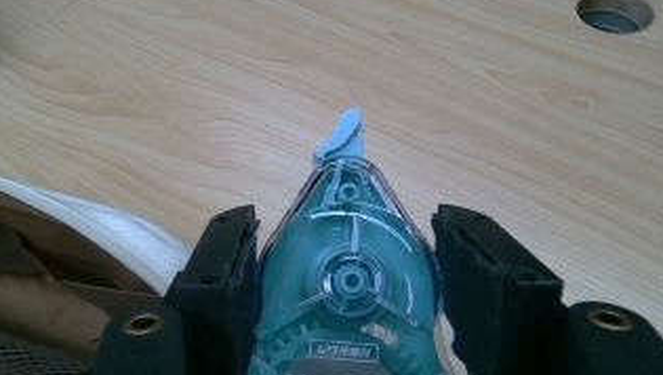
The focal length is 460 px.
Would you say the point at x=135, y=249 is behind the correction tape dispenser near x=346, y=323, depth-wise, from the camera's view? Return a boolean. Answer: true
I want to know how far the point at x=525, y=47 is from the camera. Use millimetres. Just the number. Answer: 327
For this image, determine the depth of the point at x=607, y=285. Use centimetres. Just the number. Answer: 23.0
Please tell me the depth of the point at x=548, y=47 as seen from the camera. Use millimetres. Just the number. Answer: 325
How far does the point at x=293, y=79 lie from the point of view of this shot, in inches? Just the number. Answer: 12.9
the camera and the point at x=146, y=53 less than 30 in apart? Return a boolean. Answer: true
